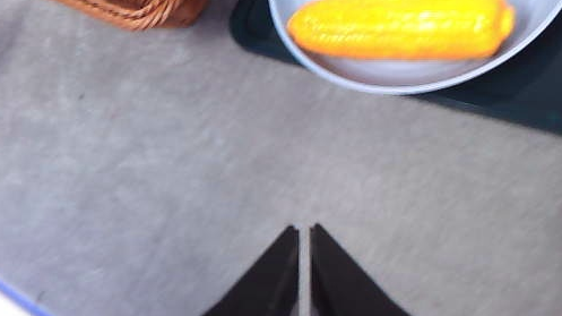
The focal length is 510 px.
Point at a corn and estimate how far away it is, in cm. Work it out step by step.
Location: (463, 19)
Edge pixels: (290, 20), (513, 20)
Span in pixels = 513 − 290 = 223 px
Actual span ≈ 13.6 cm
Depth = focal length × actual span / span in pixels = 510 × 13.6 / 223 = 31.1 cm
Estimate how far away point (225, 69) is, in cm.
39.0
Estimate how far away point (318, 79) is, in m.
0.359
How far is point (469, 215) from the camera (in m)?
0.290
